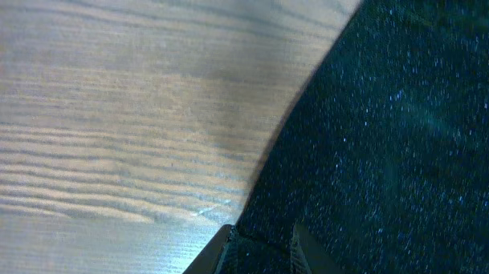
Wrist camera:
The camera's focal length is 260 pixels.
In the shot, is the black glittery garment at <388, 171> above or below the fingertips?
Above
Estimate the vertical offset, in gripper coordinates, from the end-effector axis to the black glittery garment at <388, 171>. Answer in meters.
0.064 m down
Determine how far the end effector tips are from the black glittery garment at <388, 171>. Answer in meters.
Approximately 0.206 m
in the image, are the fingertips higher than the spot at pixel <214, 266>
Yes
